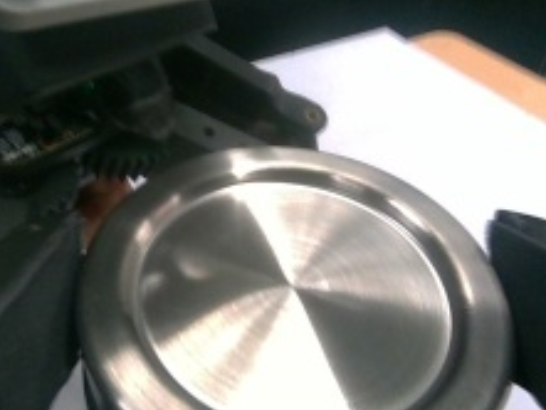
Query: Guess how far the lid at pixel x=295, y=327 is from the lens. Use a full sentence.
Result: The range from the camera to the lid at pixel x=295, y=327 is 80 mm.
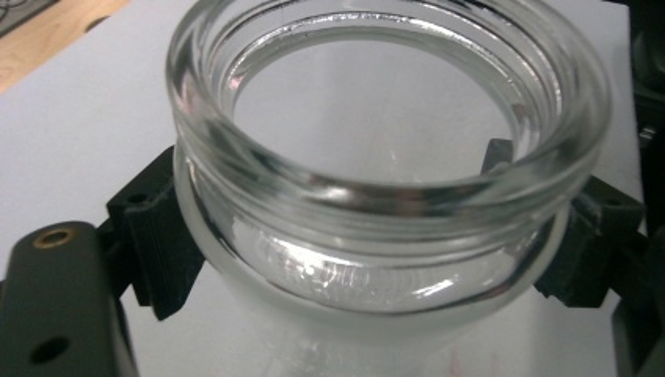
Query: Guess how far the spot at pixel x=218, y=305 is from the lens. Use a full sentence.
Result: The range from the camera to the spot at pixel x=218, y=305 is 196 mm.
